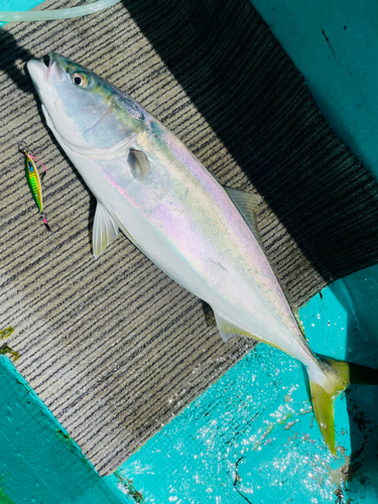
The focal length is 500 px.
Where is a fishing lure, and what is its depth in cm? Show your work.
Position in the image: (35, 182)
Opposite edges: (21, 145), (51, 234)
Size in pixels = √((51 − 21)² + (234 − 145)²) = 94 px
True size ≈ 14.8 cm
Distance = focal length × true size / size in pixels = 500 × 14.8 / 94 = 78.7 cm
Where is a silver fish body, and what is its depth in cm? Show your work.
Position in the image: (170, 208)
Opposite edges: (37, 63), (334, 386)
Size in pixels = √((334 − 37)² + (386 − 63)²) = 439 px
True size ≈ 62.6 cm
Distance = focal length × true size / size in pixels = 500 × 62.6 / 439 = 71.3 cm
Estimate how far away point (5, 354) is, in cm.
79.9
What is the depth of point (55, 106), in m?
0.704
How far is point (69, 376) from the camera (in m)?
0.817
